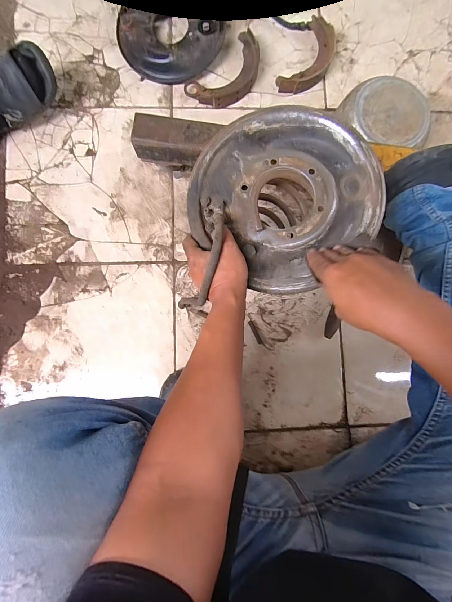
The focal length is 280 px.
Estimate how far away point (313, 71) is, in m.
0.724
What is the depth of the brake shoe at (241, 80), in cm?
72.5
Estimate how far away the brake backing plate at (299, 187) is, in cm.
40.4
